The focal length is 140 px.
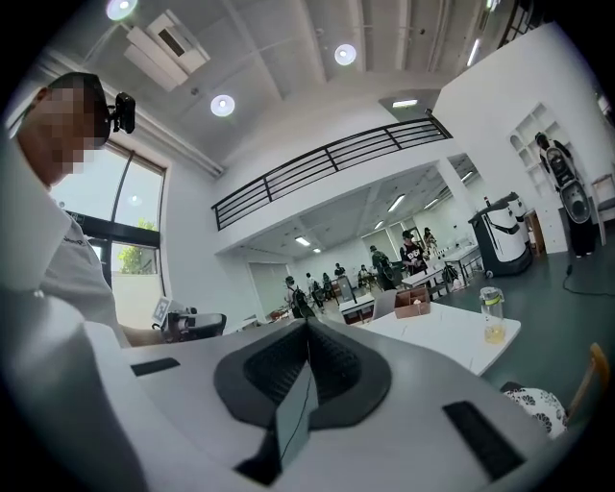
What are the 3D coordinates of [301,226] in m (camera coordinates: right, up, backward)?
(-0.213, 0.604, -3.821)

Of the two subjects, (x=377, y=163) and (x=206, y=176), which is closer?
(x=377, y=163)

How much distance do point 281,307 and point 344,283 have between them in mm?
2538

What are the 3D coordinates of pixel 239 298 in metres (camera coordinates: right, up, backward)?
(-1.714, -1.217, -3.293)

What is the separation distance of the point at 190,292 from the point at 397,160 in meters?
4.51

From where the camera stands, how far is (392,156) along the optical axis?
230.2 centimetres

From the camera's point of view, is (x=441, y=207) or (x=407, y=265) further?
(x=441, y=207)

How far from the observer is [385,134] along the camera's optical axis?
2530 millimetres

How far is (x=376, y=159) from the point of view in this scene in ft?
7.78

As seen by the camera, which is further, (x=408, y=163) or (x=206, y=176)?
(x=206, y=176)

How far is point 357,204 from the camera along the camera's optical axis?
3746mm

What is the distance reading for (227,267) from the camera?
3.27 metres

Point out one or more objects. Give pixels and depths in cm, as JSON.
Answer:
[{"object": "box", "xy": [412, 302], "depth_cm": 70.7}]

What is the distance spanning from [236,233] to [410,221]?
6.72 m

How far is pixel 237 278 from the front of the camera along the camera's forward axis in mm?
3511

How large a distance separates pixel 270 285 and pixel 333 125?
17.451 feet

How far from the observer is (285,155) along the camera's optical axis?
3.13 meters

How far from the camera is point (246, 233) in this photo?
2854 mm
